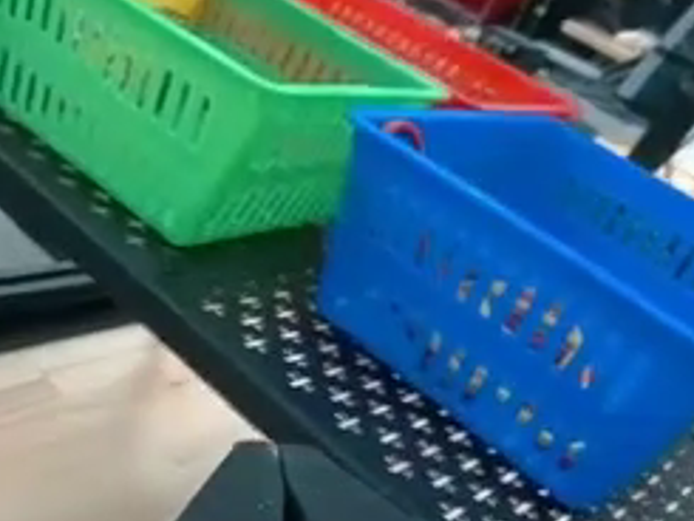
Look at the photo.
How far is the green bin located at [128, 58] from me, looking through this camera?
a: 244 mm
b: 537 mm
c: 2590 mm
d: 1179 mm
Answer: a
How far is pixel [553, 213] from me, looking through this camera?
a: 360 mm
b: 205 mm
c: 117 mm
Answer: a
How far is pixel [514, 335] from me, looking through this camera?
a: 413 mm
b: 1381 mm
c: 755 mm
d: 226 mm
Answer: d
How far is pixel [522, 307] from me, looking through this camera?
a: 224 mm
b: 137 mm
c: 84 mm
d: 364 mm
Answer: a
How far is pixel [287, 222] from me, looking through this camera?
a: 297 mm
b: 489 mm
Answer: a
